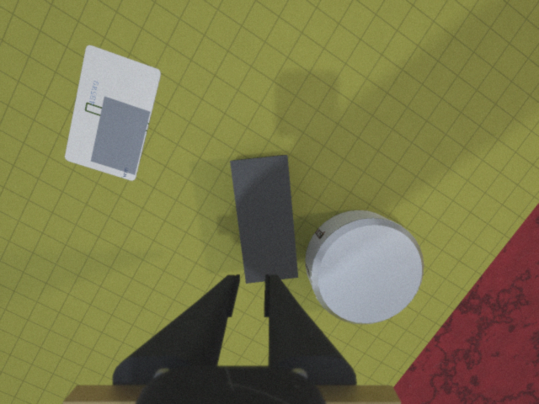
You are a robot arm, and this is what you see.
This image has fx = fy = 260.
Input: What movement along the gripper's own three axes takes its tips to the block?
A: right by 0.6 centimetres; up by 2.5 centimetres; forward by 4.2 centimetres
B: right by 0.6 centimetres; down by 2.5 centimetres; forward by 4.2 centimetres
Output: A
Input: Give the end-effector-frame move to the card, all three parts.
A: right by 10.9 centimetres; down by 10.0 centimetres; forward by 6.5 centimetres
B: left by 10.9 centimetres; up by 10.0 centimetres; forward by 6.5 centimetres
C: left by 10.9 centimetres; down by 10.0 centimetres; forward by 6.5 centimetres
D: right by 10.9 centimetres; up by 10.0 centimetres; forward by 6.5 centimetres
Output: B
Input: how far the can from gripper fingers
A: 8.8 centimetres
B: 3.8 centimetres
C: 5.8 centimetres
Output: A
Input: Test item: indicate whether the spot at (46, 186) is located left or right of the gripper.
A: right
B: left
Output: B
